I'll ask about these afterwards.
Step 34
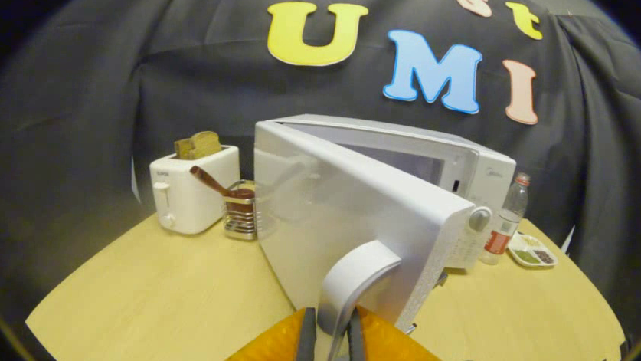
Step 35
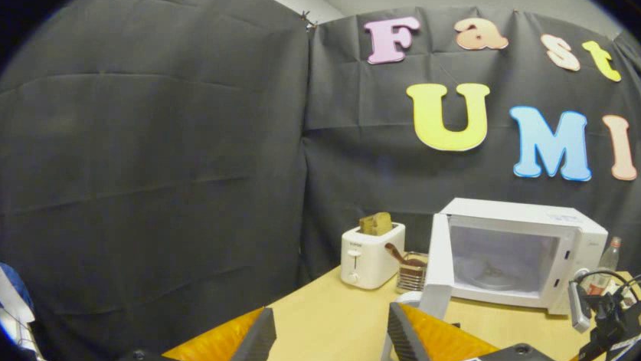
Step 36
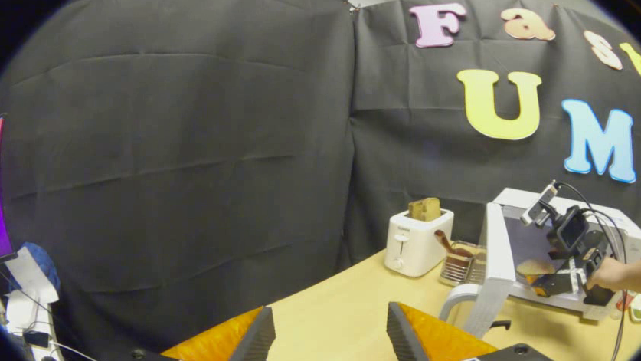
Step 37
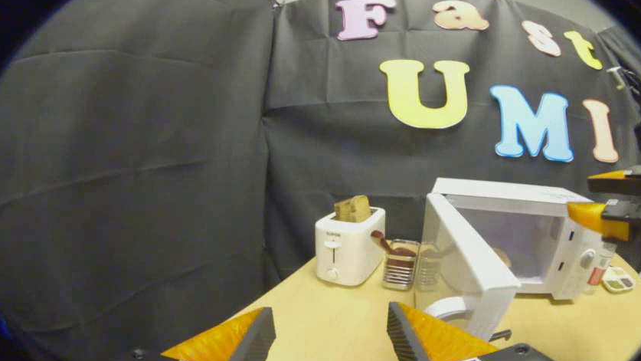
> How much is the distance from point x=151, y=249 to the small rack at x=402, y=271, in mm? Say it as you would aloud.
six hundred eighty millimetres
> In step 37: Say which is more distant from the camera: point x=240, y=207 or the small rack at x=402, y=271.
point x=240, y=207
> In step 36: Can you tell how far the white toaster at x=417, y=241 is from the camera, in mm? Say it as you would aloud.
five hundred eighty-five millimetres
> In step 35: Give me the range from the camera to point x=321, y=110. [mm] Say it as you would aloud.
one thousand one hundred sixteen millimetres
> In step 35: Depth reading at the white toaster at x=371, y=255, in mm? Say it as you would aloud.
six hundred twenty-one millimetres
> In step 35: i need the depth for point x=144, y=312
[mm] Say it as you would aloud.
five hundred thirteen millimetres
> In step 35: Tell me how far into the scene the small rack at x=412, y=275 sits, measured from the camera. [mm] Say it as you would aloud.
five hundred ninety-one millimetres
